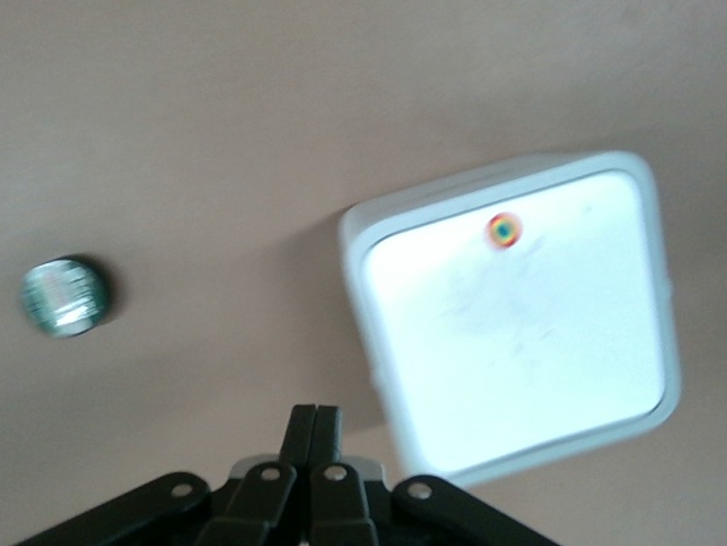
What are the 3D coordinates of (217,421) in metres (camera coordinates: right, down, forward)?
(-0.108, 0.110, 0.373)

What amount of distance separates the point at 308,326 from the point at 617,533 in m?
0.318

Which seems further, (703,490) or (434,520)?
(703,490)

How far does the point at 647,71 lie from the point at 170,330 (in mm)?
366

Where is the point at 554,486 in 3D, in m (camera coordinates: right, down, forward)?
(0.153, 0.172, 0.416)

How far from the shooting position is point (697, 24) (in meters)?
0.333

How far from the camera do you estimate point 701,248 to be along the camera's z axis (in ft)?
1.220

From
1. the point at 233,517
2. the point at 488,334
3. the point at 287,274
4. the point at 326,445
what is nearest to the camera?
the point at 233,517

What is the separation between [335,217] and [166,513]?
0.842 ft

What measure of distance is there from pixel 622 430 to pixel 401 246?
0.151 meters

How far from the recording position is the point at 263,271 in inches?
13.70

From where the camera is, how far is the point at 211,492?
0.114 metres

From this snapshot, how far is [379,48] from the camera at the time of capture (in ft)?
1.046

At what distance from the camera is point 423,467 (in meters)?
0.258

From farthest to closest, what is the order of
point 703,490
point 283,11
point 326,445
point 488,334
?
point 703,490
point 283,11
point 488,334
point 326,445

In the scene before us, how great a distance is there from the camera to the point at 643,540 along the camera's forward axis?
438 millimetres

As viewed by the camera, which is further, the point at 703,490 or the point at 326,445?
the point at 703,490

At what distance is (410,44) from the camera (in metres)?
0.320

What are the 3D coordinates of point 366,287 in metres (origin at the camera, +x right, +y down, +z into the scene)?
(0.001, 0.006, 0.232)

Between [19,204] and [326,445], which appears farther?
[19,204]

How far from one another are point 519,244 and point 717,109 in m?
0.224

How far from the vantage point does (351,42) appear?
1.038 feet

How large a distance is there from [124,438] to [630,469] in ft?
1.301
